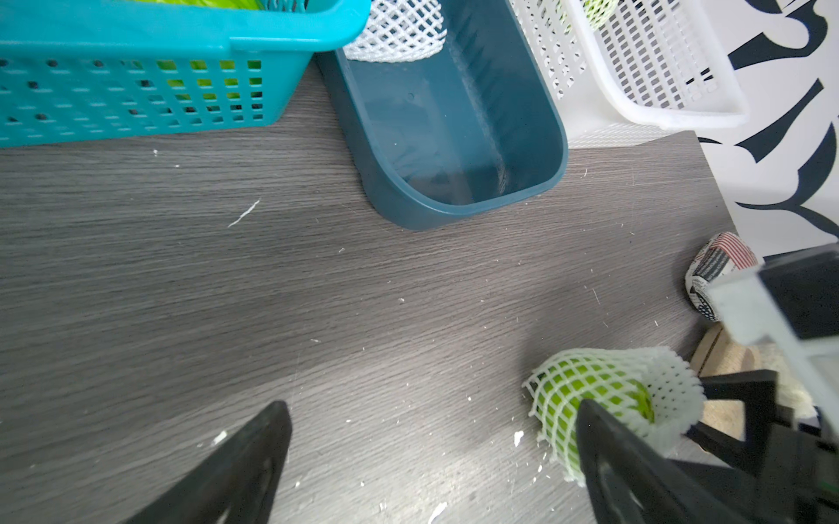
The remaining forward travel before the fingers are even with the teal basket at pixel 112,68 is 2.6 in.
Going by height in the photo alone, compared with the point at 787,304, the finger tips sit lower.
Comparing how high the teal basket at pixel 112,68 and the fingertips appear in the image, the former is higher.
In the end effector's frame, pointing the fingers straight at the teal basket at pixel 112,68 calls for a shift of 4.7 in left and 3.8 in up.
